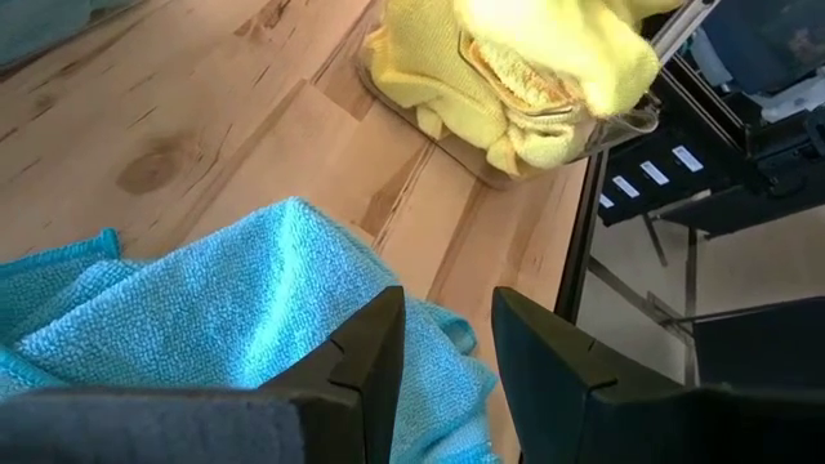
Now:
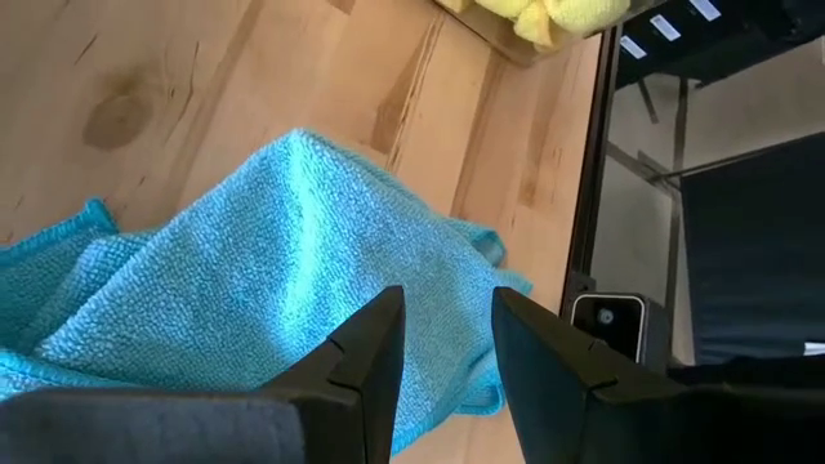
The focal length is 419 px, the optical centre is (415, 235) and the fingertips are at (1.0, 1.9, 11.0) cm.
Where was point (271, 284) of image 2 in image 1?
[241, 326]
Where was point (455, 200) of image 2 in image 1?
[432, 289]
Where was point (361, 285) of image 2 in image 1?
[323, 338]
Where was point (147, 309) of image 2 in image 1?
[124, 326]
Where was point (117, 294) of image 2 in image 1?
[102, 306]
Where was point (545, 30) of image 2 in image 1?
[512, 162]
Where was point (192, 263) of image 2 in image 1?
[175, 292]
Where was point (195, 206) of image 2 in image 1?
[191, 246]
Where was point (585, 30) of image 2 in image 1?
[546, 166]
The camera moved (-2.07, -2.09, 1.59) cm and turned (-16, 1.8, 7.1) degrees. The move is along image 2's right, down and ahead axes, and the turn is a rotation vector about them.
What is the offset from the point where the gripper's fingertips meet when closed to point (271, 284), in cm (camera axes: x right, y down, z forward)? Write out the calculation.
In image 1: (241, 326)
Lens distortion: small
Corrected for the turn = (241, 326) rotated by (16, -1.8, -7.1) degrees = (236, 229)
Disparity in y = 229 − 284 = -55 px
Pixels from centre = 229 − 235 = -6 px
Depth = (focal length × move down − pixels from centre × move ahead) / disparity = (419 × (-2.09) − (-6) × 1.59) / (-55) = (-875.71 − (-9.54)) / (-55) = -866.17 / (-55) = 15.7 cm
Right of the camera = (x − centre x) × depth / focal length = (271 − 415) × 15.7 / 419 = -5.4 cm
Down from the camera = (y − centre y) × depth / focal length = (284 − 235) × 15.7 / 419 = 1.8 cm
Offset = (right, down, depth) − fingertips = (-5.4, 1.8, 15.7) − (1.0, 1.9, 11.0) = (-6.4, -0.1, 4.7) cm
Between the fingers? no
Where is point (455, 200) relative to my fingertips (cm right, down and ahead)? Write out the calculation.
In image 1: (432, 289)
Lens distortion: small
Corrected for the turn = (432, 289) rotated by (16, -1.8, -7.1) degrees = (418, 170)
Disparity in x = 418 − 455 = -37 px
Pixels from centre = 418 − 415 = 3 px
Depth = (focal length × move right − pixels from centre × move ahead) / disparity = (419 × (-2.07) − 3 × 1.59) / (-37) = (-867.33 − 4.77) / (-37) = -872.1 / (-37) = 23.6 cm
Right of the camera = (x − centre x) × depth / focal length = (455 − 415) × 23.6 / 419 = 2.3 cm
Down from the camera = (y − centre y) × depth / focal length = (200 − 235) × 23.6 / 419 = -2.0 cm
Offset = (right, down, depth) − fingertips = (2.3, -2.0, 23.6) − (1.0, 1.9, 11.0) = (1.3, -3.9, 12.6) cm
Between the fingers? no
